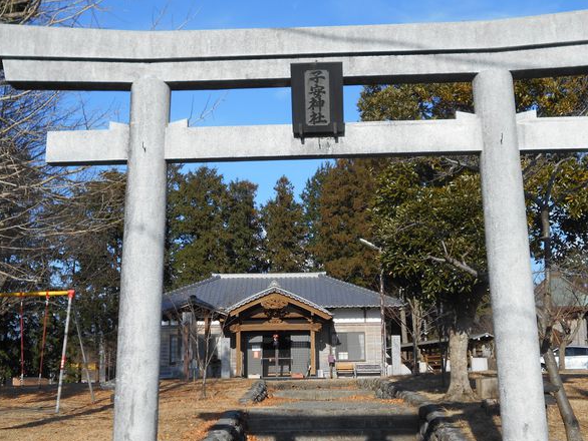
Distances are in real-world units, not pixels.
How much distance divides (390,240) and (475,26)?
8.23 metres

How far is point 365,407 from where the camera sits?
1488 centimetres

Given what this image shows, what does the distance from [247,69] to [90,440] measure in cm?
640

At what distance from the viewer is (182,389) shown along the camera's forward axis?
65.2 ft

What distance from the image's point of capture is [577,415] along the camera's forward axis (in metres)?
11.1

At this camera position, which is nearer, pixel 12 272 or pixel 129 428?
pixel 129 428

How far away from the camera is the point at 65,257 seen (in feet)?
106

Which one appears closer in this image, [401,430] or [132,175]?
[132,175]

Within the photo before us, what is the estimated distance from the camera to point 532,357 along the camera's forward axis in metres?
6.03

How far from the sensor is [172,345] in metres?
29.5

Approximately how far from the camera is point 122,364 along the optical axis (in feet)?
20.2

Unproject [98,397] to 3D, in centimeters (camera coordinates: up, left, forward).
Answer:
(-453, 499, 1678)

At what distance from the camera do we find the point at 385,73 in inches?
258

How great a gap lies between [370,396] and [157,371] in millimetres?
14422

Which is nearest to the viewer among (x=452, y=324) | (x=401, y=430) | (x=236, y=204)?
(x=401, y=430)

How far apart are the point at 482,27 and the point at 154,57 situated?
3.30m

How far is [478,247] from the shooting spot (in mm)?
12975

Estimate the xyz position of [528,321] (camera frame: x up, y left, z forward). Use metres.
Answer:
(-0.94, -2.19, 6.06)

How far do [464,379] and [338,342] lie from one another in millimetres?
14731

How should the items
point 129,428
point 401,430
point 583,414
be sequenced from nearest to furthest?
point 129,428 < point 583,414 < point 401,430

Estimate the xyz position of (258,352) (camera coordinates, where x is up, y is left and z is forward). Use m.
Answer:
(-5.83, 1.57, 28.85)

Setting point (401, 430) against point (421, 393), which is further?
point (421, 393)

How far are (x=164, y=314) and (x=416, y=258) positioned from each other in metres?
16.4
